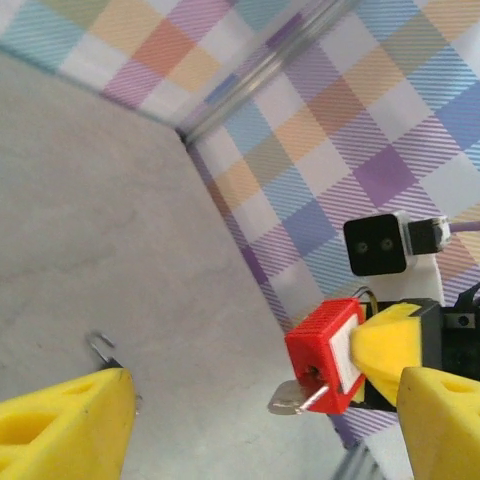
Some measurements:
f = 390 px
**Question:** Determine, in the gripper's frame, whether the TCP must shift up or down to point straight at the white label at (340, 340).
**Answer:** Move the gripper down.

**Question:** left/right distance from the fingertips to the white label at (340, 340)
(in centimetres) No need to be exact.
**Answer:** 4 centimetres right or so.

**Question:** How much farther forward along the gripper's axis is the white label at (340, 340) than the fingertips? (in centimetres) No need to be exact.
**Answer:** The white label at (340, 340) is 7 centimetres ahead.

